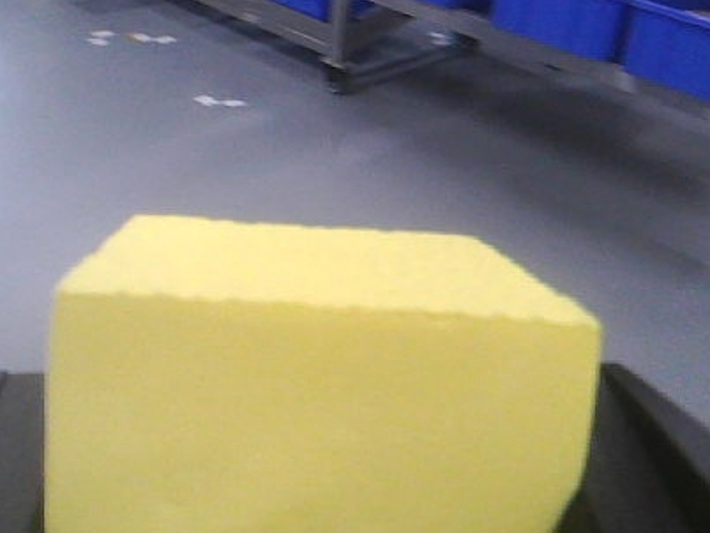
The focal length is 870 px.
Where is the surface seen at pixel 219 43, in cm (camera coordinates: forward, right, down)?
(294.2, -46.4, -76.9)

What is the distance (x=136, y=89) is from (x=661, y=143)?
154.3 cm

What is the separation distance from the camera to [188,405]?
0.089 metres

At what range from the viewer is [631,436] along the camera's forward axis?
0.347 feet

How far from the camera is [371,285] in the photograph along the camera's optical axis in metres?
0.093

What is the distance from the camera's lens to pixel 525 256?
200.9 centimetres

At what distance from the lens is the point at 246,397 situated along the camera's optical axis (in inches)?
3.51

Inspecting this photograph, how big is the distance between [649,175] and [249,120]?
1.098m

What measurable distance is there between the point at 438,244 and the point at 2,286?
175.7cm

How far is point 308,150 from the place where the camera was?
2.333 m

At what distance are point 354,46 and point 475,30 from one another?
1.683 ft

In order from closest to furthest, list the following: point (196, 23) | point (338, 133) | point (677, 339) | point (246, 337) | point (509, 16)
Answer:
point (246, 337), point (677, 339), point (509, 16), point (338, 133), point (196, 23)

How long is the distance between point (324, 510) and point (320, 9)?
2.622 m

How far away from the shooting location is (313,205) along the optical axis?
2.096m

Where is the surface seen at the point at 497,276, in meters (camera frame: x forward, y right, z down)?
(0.103, 0.016, 0.001)

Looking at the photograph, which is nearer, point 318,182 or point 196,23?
point 318,182

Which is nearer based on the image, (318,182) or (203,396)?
(203,396)

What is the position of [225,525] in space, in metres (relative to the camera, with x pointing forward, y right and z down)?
(0.092, -0.013, 0.026)

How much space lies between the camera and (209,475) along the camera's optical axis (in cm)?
9.1

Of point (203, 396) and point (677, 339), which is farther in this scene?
point (677, 339)

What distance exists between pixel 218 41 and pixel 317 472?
9.818 ft

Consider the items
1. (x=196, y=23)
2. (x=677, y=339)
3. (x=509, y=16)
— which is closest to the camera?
(x=677, y=339)

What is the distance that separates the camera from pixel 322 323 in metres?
0.087
